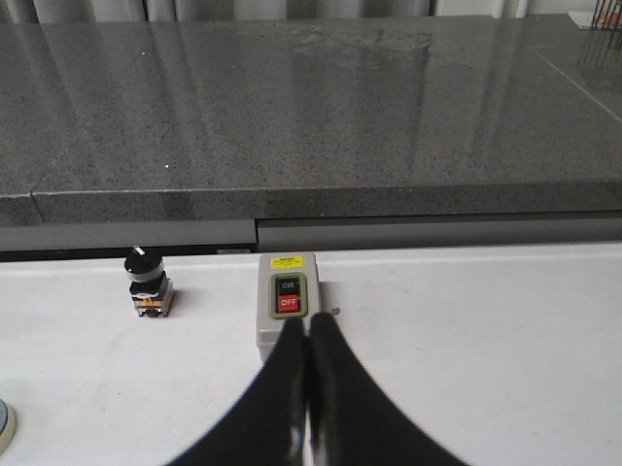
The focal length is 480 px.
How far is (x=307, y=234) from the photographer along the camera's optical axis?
0.550 meters

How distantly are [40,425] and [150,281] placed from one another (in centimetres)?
14.4

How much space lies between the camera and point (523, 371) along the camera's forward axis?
428 mm

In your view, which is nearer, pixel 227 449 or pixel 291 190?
pixel 227 449

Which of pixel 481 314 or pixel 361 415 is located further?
pixel 481 314

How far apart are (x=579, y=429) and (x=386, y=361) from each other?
6.28 inches

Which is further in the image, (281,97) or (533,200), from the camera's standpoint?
(281,97)

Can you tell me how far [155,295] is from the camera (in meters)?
0.456

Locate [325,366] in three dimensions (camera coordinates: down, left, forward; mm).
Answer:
(27, -3, 88)

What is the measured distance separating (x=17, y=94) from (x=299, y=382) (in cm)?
76.0

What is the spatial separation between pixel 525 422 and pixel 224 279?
0.315 m

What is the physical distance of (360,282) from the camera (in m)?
0.516

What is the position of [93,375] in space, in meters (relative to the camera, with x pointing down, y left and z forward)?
(0.137, 0.191, 0.430)

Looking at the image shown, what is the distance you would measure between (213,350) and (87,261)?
0.668 feet

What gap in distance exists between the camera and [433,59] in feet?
2.578

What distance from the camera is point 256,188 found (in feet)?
1.615

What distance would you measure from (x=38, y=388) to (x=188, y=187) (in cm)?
22.4

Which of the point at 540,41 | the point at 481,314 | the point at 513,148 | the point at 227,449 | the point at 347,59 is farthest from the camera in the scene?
the point at 540,41

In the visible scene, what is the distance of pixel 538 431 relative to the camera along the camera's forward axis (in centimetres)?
38.4

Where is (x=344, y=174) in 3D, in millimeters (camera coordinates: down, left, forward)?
(-51, -39, 513)

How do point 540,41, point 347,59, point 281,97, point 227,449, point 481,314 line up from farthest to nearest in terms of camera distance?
1. point 540,41
2. point 347,59
3. point 281,97
4. point 481,314
5. point 227,449

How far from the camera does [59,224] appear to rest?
52.5 centimetres

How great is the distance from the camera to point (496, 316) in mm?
478
